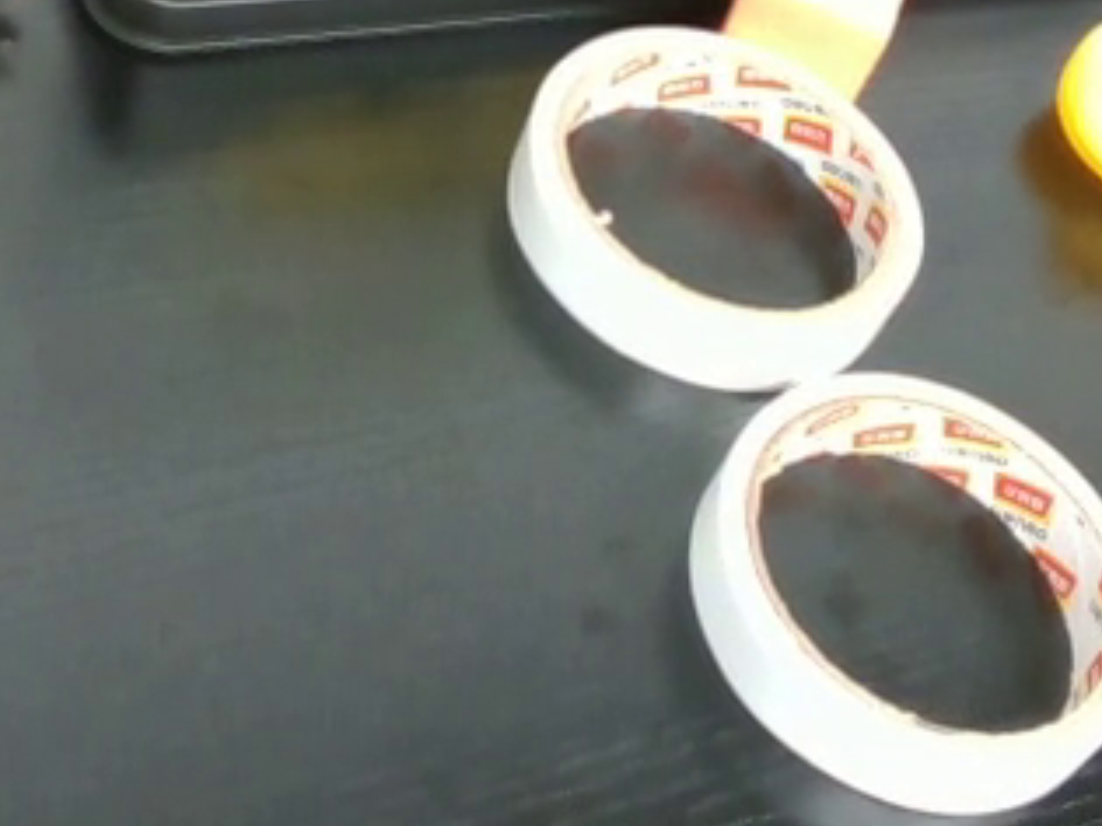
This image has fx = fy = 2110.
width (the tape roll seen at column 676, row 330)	0.092 m
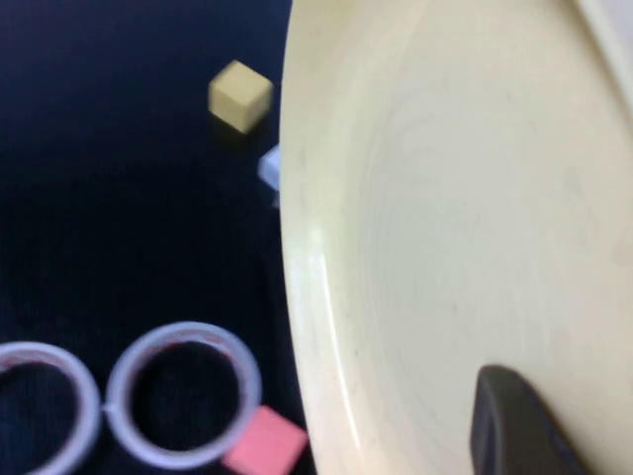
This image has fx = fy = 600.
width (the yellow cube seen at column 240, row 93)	0.053 m
